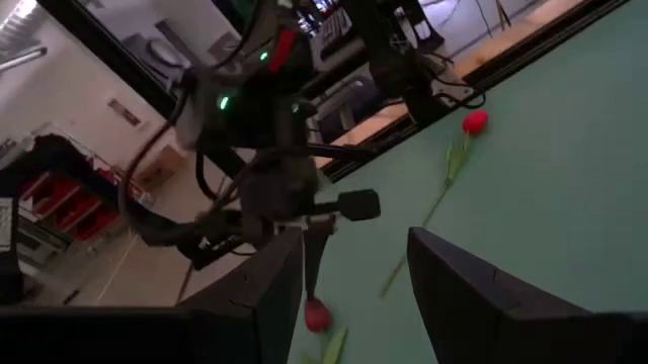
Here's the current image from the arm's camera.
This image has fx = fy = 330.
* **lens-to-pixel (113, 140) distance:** 4660mm.
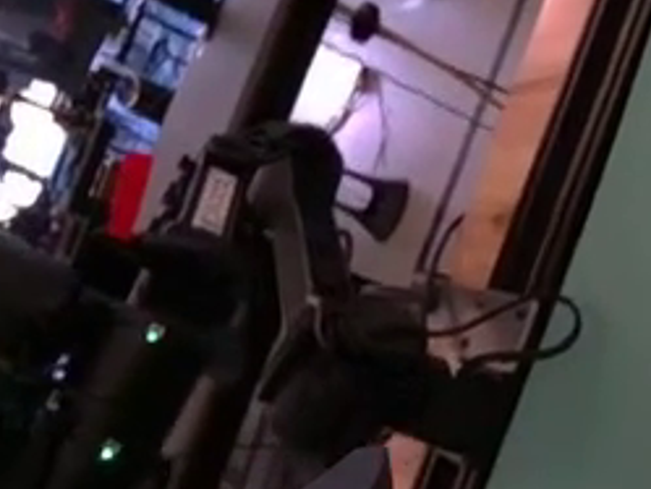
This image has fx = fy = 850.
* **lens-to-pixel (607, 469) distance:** 431mm.
